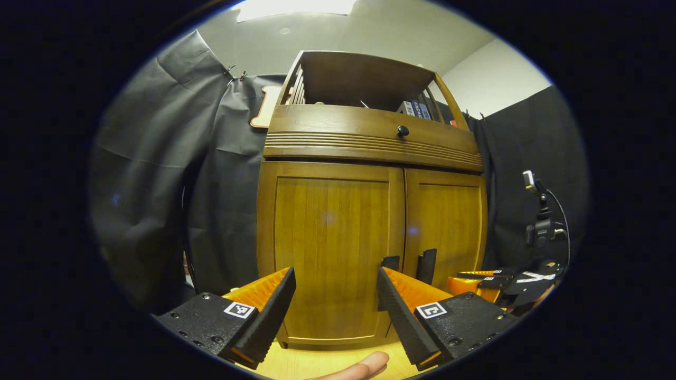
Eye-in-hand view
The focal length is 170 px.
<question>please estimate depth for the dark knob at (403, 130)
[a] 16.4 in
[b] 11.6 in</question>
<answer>[b]</answer>
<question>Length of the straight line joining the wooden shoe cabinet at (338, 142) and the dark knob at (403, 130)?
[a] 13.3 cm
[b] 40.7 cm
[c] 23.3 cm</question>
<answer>[a]</answer>
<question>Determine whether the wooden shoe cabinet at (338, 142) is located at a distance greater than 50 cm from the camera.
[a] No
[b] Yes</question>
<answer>[a]</answer>
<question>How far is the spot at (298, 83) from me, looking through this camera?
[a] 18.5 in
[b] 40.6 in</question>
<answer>[a]</answer>
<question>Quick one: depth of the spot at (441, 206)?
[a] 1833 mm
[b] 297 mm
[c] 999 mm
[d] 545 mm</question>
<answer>[b]</answer>
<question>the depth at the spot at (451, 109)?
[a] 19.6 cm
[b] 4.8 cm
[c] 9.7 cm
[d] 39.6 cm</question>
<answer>[d]</answer>
